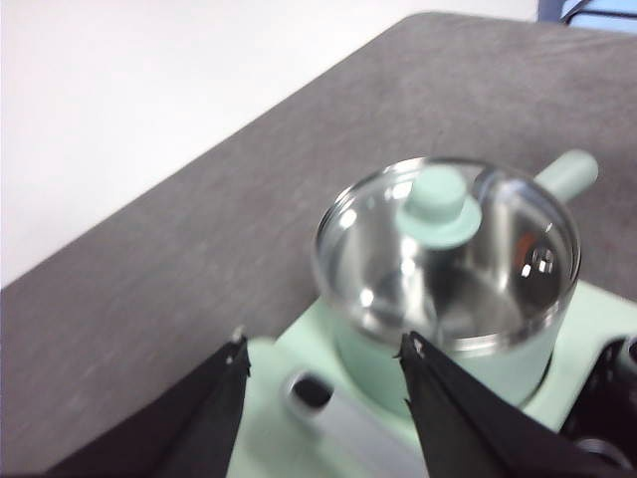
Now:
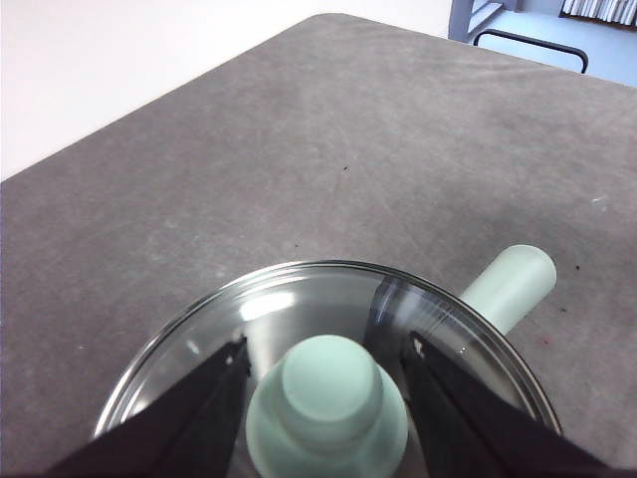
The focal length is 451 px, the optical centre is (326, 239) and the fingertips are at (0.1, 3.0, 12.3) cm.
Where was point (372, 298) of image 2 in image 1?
[471, 182]
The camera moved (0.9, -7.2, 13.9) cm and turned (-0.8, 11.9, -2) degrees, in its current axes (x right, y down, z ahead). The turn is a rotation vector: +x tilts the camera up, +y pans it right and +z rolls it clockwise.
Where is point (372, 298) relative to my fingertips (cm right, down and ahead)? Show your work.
Match in image 1: (471, 182)
Lens distortion: small
Without the rotation = (471, 182) rotated by (0.8, -11.9, 2) degrees = (375, 181)
Parallax in y = 181 - 298 = -117 px
Pixels from centre = 181 - 239 = -58 px
Depth = (focal length * move down - pixels from centre * move ahead) / parallax = (451 * (-7.2) - (-58) * 13.9) / (-117) = (-3247.2 - (-806.2)) / (-117) = -2441 / (-117) = 20.9 cm
Right of the camera = (x - centre x) * depth / focal length = (372 - 326) * 20.9 / 451 = 2.1 cm
Down from the camera = (y - centre y) * depth / focal length = (298 - 239) * 20.9 / 451 = 2.7 cm
Offset = (right, down, depth) - fingertips = (2.1, 2.7, 20.9) - (0.1, 3.0, 12.3) = (2.0, -0.3, 8.6) cm
Is that point where the fingertips would close? no
